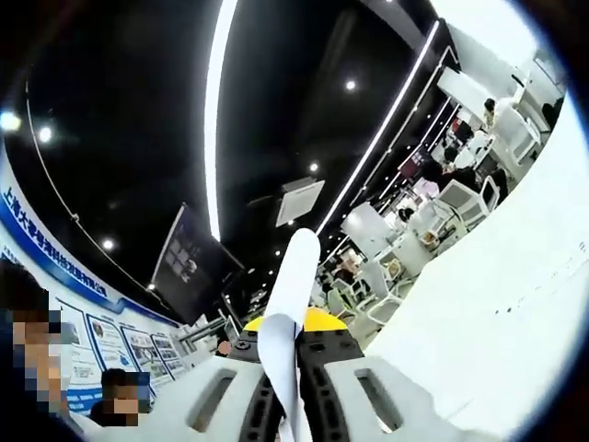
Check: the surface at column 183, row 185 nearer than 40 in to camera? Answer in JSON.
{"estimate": false}

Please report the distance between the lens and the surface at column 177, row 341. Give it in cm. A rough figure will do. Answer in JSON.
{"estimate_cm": 344}

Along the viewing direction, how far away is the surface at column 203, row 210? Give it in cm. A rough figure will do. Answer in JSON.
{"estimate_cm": 274}

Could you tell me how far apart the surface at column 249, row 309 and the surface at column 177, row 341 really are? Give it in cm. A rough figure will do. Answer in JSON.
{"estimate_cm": 266}

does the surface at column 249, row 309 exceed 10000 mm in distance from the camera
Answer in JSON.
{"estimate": false}

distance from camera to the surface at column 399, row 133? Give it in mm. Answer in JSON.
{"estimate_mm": 4501}

